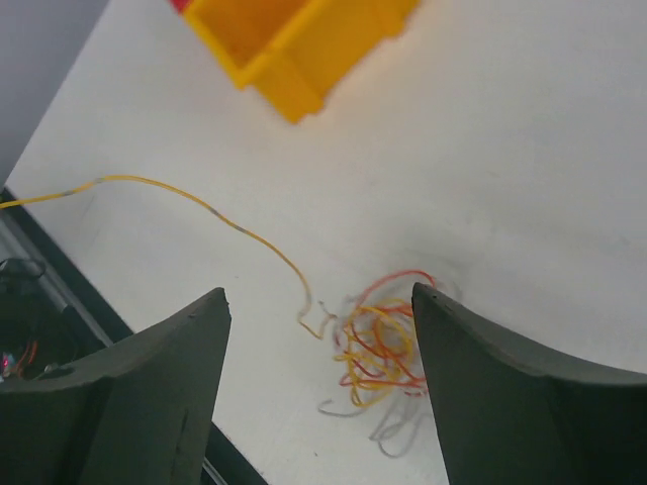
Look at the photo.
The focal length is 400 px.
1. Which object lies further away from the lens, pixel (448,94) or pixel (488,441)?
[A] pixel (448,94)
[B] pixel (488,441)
[A]
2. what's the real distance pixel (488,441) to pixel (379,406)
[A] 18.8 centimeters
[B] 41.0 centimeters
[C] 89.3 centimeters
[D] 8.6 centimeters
[A]
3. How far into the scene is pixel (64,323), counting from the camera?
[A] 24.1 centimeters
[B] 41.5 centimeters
[B]
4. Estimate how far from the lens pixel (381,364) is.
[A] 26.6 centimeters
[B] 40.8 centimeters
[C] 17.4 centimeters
[A]
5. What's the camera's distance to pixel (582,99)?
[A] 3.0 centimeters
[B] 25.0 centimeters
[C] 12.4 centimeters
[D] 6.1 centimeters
[B]
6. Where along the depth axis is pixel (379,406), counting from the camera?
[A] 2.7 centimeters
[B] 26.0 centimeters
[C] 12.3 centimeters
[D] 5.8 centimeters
[B]
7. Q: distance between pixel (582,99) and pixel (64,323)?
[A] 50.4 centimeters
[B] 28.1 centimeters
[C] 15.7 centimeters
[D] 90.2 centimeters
[A]
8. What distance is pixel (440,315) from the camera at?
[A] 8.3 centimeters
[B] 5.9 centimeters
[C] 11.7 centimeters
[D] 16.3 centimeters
[C]
